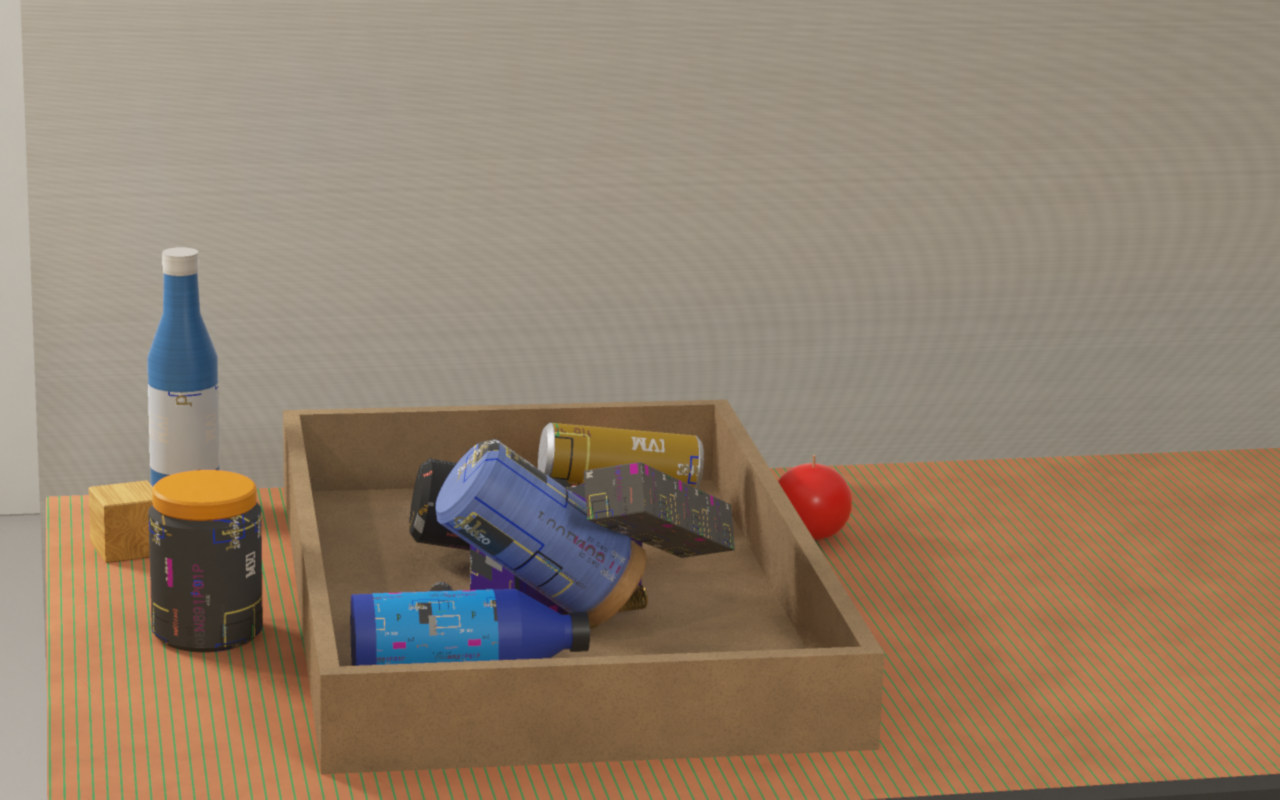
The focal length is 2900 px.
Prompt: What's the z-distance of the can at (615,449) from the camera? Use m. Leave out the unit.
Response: 2.43

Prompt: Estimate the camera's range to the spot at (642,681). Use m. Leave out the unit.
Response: 2.04

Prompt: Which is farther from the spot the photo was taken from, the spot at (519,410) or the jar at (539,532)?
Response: spot at (519,410)

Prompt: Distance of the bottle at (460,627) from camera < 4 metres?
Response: Yes

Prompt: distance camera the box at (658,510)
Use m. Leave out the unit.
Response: 2.14

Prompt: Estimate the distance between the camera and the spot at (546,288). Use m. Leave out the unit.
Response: 2.96

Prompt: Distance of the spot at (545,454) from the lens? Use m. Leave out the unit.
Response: 2.43

